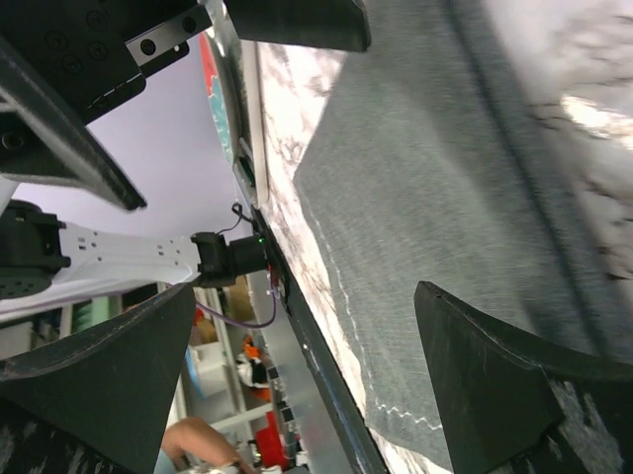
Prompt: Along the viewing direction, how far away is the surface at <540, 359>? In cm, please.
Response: 7.3 centimeters

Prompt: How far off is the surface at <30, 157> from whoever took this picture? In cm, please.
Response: 12.6 centimeters

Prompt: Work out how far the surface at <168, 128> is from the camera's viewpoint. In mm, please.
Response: 763 millimeters

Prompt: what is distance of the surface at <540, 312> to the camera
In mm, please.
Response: 148 millimeters

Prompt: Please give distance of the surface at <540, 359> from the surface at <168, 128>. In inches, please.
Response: 31.7 inches

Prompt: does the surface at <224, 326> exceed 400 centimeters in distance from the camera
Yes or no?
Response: no

